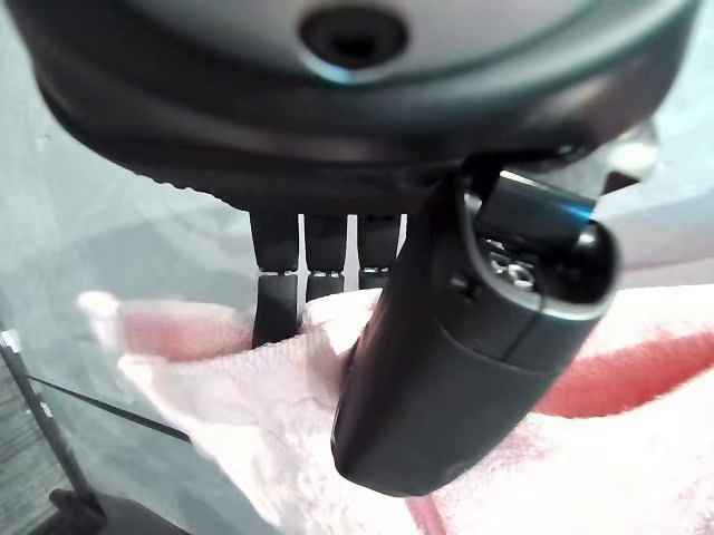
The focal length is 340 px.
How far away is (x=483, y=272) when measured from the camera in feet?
0.15

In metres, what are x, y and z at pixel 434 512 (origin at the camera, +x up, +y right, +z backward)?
(-0.094, 0.031, -0.136)

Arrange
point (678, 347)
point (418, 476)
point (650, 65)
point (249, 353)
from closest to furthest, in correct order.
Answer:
point (650, 65) → point (418, 476) → point (678, 347) → point (249, 353)

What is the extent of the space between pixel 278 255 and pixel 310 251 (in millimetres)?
16

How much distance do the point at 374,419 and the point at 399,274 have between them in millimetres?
32

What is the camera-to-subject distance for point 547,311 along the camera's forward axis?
45 mm

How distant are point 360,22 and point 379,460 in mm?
79

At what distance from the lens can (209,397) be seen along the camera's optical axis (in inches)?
6.19

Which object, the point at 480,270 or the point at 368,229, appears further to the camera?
the point at 368,229

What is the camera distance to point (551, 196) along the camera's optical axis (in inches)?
1.84

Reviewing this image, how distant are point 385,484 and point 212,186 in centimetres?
7.7

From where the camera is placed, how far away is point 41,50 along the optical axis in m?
0.04

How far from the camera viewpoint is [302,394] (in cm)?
13.8

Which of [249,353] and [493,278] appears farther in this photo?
[249,353]

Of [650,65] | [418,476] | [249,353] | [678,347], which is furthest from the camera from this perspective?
[249,353]

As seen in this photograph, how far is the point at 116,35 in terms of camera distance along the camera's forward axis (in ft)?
0.13

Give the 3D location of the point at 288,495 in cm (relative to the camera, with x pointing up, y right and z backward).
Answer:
(-11.4, -3.7, -17.7)

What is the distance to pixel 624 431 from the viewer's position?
109mm

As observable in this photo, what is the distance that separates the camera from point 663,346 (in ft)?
0.33

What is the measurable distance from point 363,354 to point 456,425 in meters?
0.03

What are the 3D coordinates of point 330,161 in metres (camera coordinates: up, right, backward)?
(0.019, -0.004, -0.053)

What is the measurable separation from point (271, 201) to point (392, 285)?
0.105 ft
